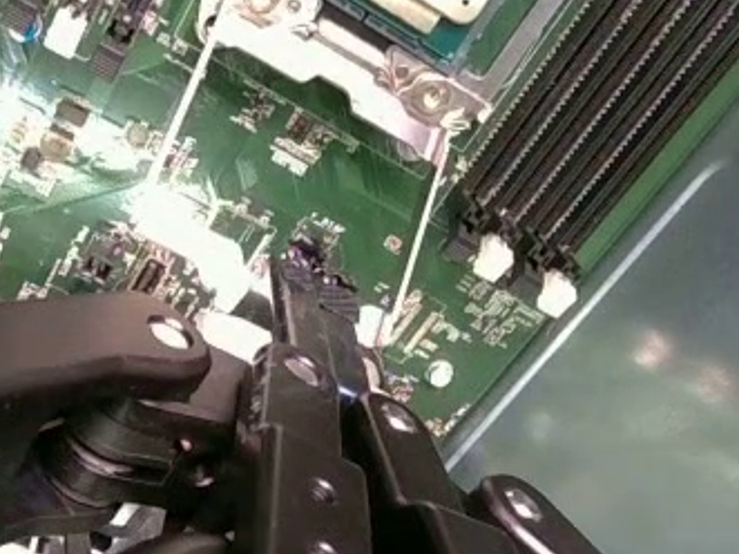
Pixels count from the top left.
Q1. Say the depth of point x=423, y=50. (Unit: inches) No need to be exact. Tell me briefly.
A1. Roughly 8 in.

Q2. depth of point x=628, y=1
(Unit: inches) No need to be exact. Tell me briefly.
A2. Around 9 in.

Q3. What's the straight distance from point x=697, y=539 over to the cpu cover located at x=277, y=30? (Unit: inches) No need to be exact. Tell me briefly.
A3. Somewhere around 5 in.

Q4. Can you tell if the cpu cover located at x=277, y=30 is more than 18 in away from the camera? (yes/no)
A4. No.

